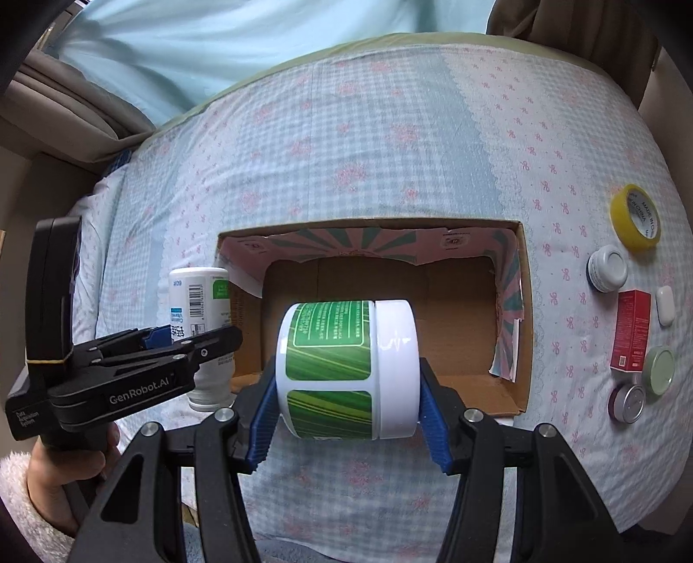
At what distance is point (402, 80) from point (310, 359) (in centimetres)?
47.5

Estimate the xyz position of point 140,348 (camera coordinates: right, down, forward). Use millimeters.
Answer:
(-163, 42, 162)

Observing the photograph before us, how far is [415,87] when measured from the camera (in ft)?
1.077

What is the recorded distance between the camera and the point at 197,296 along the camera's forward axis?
15.9 cm

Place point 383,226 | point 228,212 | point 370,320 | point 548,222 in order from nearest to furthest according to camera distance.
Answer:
point 370,320 → point 383,226 → point 548,222 → point 228,212

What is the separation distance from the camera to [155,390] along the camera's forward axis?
10.8 centimetres

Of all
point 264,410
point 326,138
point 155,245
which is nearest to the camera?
point 264,410

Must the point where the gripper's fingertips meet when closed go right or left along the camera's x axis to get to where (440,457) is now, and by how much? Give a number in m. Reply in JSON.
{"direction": "right", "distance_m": 0.028}

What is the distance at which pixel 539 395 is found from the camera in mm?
236

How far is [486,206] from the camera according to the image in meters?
0.281

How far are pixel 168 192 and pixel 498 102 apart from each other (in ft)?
2.212

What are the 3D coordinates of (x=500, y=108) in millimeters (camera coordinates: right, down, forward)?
(239, -292, 282)

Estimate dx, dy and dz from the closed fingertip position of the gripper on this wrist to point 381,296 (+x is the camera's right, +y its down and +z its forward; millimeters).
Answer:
(40, -36, 175)

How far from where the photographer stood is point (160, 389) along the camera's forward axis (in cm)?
11.1

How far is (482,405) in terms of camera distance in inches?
7.48

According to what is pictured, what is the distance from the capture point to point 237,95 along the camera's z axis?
45.0cm

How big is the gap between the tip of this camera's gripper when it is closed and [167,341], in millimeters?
153

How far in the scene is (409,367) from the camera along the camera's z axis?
9.3 cm

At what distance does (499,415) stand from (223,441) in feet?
0.667

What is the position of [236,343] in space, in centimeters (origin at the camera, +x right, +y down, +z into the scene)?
(-7.8, 3.4, 17.6)

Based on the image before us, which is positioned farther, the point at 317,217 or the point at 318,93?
the point at 318,93

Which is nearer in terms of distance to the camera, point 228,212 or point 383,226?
point 383,226

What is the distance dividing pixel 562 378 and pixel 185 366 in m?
0.369

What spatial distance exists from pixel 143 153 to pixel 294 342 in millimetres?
906

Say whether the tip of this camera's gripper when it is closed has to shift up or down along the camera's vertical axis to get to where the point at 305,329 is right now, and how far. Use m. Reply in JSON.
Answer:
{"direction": "up", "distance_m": 0.023}

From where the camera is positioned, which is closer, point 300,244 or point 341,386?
point 341,386

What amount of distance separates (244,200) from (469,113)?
1.255ft
